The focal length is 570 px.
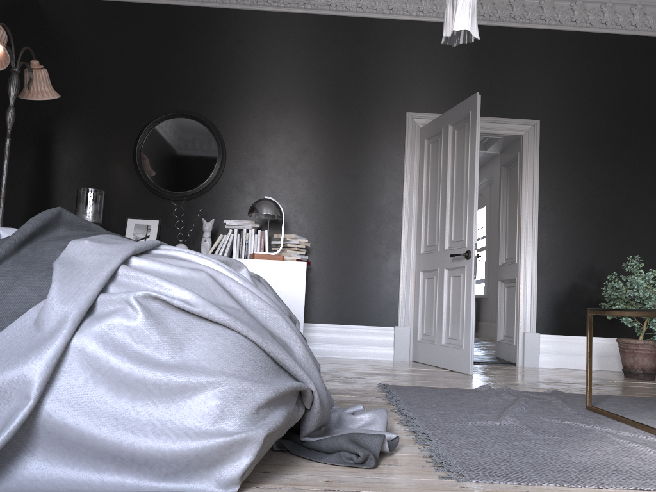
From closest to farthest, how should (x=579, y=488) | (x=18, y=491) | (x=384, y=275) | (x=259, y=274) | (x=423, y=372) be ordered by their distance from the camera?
1. (x=18, y=491)
2. (x=579, y=488)
3. (x=423, y=372)
4. (x=259, y=274)
5. (x=384, y=275)

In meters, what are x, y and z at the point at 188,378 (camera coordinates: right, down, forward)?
(-0.38, 0.33, 1.54)

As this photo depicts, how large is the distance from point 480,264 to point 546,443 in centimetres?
1127

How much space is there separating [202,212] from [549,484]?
15.0ft

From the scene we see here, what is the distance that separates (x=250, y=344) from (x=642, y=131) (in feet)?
18.7

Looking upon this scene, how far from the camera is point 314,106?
5.83 metres

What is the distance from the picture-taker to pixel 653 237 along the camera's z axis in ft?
19.2

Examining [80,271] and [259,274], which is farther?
[259,274]

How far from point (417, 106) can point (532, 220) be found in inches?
65.3

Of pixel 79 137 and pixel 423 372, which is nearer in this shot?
pixel 423 372

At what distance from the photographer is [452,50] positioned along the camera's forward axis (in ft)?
19.5

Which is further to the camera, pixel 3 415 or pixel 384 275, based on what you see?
pixel 384 275

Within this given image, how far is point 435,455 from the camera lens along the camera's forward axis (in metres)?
1.98

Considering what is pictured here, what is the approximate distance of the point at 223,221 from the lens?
213 inches

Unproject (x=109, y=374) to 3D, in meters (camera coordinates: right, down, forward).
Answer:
(-0.58, 0.31, 1.51)

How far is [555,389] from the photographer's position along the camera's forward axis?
4014mm

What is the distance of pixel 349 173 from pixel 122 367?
449cm

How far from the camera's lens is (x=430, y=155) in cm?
562

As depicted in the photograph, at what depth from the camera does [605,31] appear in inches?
235

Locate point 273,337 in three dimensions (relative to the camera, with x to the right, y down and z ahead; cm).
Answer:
(-18, 26, 184)

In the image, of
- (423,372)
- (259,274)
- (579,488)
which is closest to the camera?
(579,488)

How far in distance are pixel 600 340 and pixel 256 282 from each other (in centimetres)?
435

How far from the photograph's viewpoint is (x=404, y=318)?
5.65 meters
